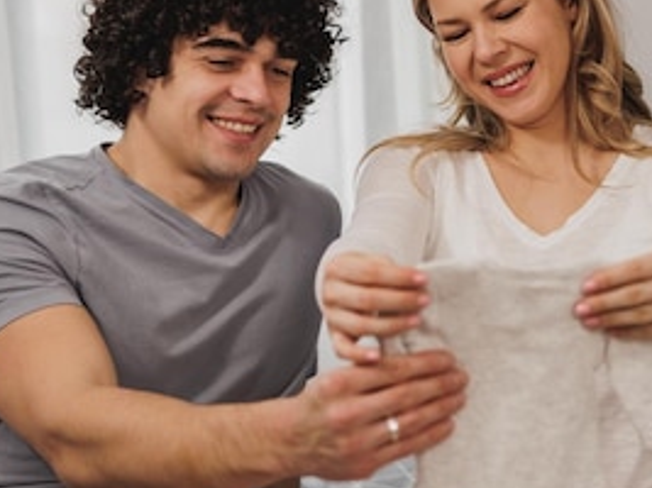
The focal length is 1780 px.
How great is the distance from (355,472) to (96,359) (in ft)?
1.12

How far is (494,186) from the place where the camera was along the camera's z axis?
200 centimetres

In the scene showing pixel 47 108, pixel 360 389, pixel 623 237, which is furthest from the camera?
pixel 47 108

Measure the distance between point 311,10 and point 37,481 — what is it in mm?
615

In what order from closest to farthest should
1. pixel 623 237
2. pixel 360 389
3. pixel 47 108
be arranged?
pixel 360 389 → pixel 623 237 → pixel 47 108

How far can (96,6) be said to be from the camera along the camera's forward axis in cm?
214

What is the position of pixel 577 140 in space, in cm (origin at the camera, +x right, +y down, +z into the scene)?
(29, -12, 204)

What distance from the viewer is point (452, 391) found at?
5.34ft

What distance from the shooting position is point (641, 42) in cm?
343

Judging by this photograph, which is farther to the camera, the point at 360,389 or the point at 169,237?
the point at 169,237

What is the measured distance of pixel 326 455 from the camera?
1.62 metres

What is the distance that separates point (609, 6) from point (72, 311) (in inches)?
27.9

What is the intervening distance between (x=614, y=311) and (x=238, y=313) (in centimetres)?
51

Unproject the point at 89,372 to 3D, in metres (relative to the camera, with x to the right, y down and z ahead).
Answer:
(-0.24, 0.13, 1.81)

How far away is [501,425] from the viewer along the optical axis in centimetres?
166

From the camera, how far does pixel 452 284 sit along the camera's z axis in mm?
1611

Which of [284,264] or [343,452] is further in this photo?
[284,264]

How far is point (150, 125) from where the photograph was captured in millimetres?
2046

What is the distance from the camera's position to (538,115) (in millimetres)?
2015

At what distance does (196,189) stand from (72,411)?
0.35 meters

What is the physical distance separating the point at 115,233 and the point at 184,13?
0.26m

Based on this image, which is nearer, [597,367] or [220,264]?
[597,367]

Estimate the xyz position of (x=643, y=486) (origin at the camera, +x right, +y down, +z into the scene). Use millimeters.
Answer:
(331, 254, 1843)
